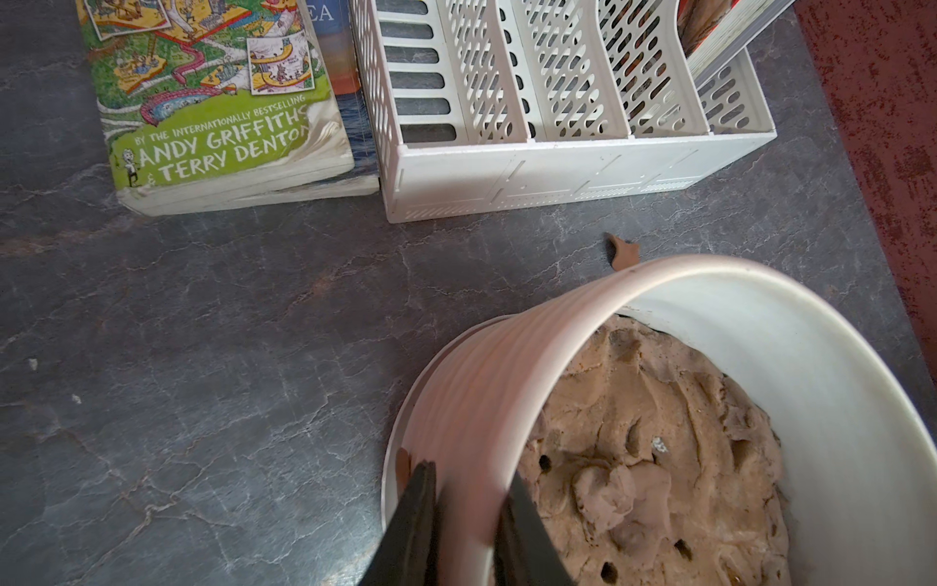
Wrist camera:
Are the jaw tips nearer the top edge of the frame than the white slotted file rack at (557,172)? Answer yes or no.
No.
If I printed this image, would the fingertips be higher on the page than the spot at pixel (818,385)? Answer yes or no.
No.
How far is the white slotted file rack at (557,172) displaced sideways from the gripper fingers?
0.068 meters to the right, approximately.
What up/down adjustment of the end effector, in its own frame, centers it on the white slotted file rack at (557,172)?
Move the gripper 0.052 meters up.
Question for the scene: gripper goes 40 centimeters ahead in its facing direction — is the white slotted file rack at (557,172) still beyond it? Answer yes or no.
no
